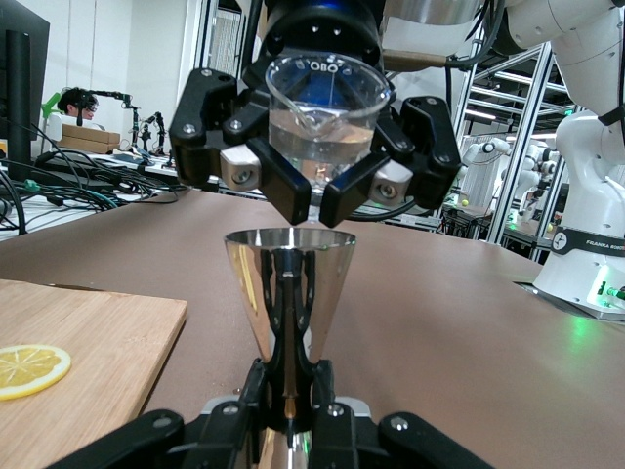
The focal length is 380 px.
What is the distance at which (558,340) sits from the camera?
1.820 feet

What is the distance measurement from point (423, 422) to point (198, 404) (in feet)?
0.708

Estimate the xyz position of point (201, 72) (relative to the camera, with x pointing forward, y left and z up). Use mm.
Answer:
(210, 64, 93)

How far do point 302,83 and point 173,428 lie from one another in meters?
0.137

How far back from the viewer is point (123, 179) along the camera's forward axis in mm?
1096

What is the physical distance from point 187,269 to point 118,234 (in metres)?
0.191

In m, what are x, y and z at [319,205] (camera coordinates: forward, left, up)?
(0.187, -0.002, 0.016)

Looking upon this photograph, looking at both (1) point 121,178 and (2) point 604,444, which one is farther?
(1) point 121,178

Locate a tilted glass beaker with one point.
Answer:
(327, 117)

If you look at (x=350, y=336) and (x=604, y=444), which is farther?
(x=350, y=336)

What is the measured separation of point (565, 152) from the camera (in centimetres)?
78.1

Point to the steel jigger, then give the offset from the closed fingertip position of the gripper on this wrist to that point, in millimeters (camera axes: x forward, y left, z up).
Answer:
(290,293), offset (-45, -2, 45)

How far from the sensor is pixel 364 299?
57.2cm

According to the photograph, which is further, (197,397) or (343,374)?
(343,374)

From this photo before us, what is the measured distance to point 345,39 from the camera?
22.6cm

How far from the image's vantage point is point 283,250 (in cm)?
11.5

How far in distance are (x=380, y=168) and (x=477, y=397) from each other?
0.934 ft

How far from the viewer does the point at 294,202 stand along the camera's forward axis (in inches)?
6.80

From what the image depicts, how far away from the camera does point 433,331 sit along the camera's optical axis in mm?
498
